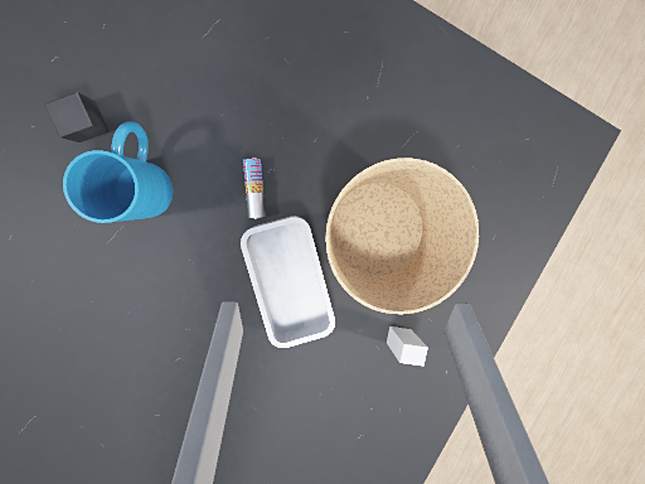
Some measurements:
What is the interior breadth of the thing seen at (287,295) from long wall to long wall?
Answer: 7 centimeters
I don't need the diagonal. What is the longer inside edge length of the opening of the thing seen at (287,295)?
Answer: 14 centimeters
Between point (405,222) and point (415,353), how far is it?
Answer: 16 centimeters
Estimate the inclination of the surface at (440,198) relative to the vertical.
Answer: 8°
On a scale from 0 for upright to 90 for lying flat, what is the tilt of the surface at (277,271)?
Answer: 90°
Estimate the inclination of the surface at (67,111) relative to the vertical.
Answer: 90°
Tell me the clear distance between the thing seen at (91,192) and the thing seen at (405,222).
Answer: 18 centimeters
